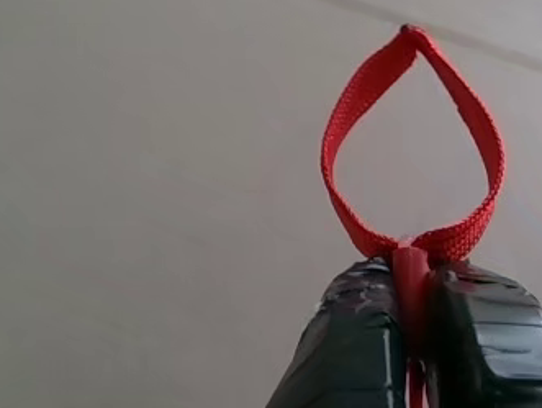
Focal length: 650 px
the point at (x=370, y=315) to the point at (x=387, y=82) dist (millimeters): 50
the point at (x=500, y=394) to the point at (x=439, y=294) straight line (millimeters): 20
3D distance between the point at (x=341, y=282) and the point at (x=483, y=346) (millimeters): 23
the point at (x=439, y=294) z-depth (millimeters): 78
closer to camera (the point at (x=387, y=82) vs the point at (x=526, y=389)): point at (x=526, y=389)
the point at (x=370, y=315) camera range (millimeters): 71
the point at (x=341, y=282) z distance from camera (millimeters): 82
